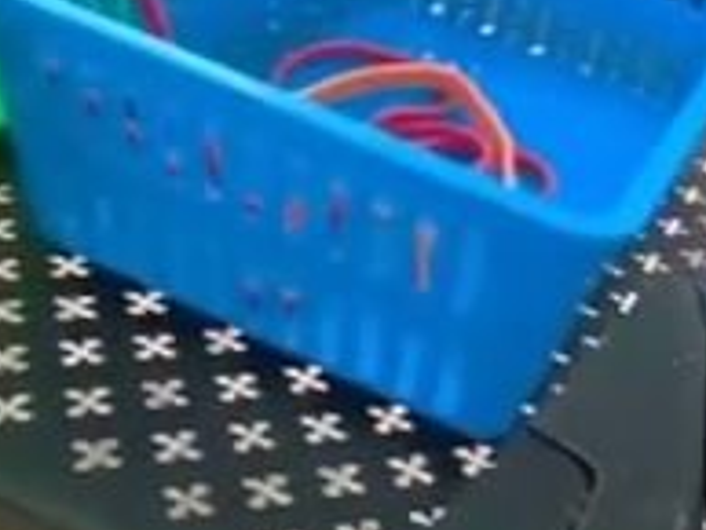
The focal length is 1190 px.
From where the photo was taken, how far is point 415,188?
0.164 meters

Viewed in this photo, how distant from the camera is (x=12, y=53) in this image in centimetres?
19.0

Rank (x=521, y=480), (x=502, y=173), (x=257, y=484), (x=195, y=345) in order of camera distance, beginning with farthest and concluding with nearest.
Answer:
(x=502, y=173) > (x=195, y=345) > (x=257, y=484) > (x=521, y=480)

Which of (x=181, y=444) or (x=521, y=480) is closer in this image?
(x=521, y=480)

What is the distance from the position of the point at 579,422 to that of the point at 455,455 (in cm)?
12.2

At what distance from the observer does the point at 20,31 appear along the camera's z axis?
0.609ft

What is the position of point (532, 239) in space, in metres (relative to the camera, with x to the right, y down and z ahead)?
(0.024, -0.003, 0.159)

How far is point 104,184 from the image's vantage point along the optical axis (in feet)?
0.659

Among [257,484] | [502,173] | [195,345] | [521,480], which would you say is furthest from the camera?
[502,173]

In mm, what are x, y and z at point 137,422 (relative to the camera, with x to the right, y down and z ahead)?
(-32, 24, 195)

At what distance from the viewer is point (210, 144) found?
180mm

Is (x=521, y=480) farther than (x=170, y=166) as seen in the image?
No

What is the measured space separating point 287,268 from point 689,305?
0.334ft

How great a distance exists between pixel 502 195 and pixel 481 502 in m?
0.094

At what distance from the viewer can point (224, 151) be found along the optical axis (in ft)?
0.589

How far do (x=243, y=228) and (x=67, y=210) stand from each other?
0.125 ft

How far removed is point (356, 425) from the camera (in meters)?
0.200

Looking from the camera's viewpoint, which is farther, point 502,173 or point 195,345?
point 502,173

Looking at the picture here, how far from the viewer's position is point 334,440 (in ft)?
0.643

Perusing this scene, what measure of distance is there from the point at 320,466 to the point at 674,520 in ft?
0.428

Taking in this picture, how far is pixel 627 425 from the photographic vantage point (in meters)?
0.075

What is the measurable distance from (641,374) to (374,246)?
0.096 m

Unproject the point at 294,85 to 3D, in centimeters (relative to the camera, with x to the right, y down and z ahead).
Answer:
(-1.2, -4.1, 27.2)
